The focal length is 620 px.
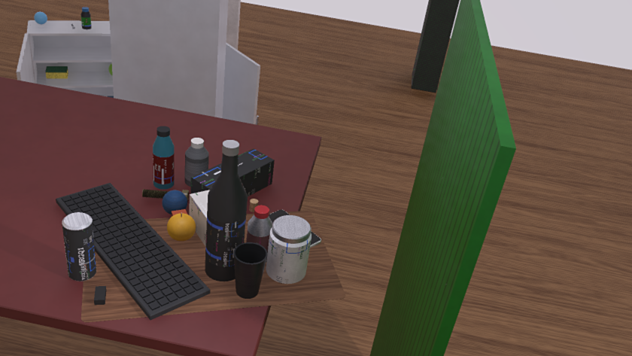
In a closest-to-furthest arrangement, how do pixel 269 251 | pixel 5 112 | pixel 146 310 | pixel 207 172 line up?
pixel 146 310, pixel 269 251, pixel 207 172, pixel 5 112

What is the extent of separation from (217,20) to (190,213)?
1.467m

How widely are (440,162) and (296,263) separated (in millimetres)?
388

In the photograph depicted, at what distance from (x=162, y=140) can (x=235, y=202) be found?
368mm

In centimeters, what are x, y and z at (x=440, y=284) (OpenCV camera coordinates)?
(21.1, 18.1, 106.0)

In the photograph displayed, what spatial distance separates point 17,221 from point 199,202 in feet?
1.289

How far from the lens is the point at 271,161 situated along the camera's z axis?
5.045 feet

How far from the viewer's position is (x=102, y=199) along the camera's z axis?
4.651 ft

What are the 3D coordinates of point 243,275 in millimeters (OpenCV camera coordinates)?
(-139, 187, 1193)

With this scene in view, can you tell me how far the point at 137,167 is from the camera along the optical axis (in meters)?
1.571

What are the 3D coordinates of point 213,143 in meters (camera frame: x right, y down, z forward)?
(-0.283, -0.095, 1.718)

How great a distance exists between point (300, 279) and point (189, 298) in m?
0.230

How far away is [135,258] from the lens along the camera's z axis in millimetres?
1264

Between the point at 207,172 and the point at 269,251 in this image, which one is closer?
the point at 269,251

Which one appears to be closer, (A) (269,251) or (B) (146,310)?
(B) (146,310)

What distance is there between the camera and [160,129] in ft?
4.735

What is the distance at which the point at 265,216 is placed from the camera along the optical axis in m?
1.270

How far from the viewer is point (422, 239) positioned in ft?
4.645

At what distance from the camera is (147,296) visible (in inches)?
46.41

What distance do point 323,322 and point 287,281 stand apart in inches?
50.01

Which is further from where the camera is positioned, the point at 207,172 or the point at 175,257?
the point at 207,172

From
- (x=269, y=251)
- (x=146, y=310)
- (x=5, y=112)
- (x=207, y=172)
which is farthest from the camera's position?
(x=5, y=112)

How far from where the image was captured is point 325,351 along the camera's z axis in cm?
235.7
